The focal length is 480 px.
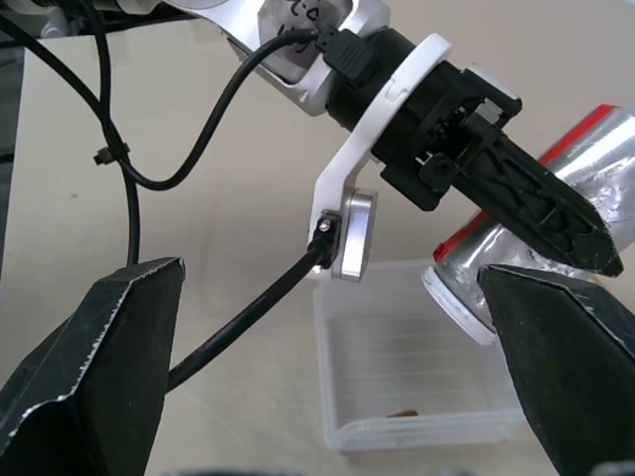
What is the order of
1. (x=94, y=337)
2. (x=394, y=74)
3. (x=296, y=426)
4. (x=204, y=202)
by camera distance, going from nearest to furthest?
(x=94, y=337)
(x=394, y=74)
(x=296, y=426)
(x=204, y=202)

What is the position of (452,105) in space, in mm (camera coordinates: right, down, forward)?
(50, -49, 180)

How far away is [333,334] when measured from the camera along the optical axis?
30.8 centimetres

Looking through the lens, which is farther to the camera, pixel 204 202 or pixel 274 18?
pixel 204 202

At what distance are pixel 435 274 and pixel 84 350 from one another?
19.4cm

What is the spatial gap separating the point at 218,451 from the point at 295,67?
200 millimetres

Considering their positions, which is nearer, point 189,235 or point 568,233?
point 568,233

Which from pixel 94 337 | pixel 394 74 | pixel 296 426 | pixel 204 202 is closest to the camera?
pixel 94 337

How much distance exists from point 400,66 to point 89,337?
152mm

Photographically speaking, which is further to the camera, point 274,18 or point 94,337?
point 274,18

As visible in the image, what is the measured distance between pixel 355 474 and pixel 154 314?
20.9 centimetres

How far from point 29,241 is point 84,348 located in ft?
1.098

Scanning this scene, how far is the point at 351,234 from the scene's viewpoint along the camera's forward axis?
18.7 cm

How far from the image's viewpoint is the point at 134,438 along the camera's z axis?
7.1 centimetres

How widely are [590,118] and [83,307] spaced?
0.215 metres

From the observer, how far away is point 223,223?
360mm

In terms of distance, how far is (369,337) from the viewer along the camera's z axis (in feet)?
1.007

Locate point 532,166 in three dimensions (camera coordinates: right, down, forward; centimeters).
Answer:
(7.9, -2.6, 18.0)

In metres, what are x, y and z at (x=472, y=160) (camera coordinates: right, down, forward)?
(0.057, -0.029, 0.181)

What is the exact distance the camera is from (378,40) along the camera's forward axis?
196 millimetres

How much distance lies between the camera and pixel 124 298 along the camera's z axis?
0.072 m

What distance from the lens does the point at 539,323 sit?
8.5 cm

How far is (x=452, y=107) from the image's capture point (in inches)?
7.09
